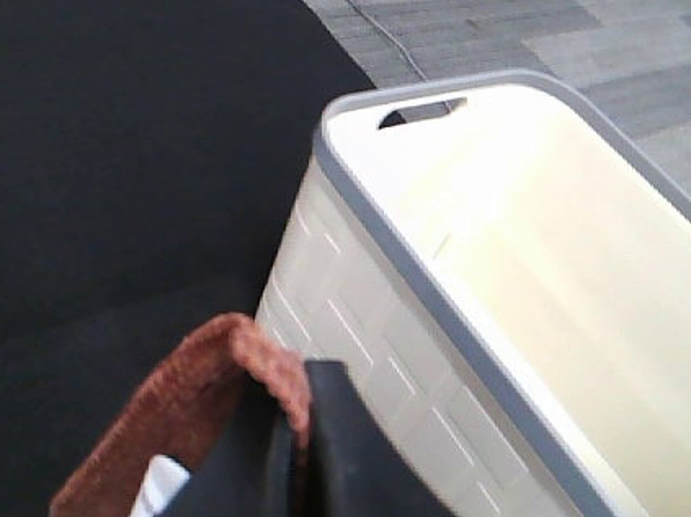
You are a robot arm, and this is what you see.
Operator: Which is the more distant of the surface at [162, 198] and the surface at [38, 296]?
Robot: the surface at [162, 198]
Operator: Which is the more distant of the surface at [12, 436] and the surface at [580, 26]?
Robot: the surface at [580, 26]
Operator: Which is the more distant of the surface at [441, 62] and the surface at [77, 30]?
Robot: the surface at [441, 62]
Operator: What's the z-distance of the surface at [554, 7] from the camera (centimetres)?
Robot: approx. 277.9 centimetres
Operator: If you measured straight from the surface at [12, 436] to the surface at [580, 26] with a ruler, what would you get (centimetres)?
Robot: approx. 262.0 centimetres
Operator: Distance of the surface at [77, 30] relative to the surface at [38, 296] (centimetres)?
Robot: approx. 33.0 centimetres
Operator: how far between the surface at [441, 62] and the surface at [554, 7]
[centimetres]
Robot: approx. 70.0 centimetres
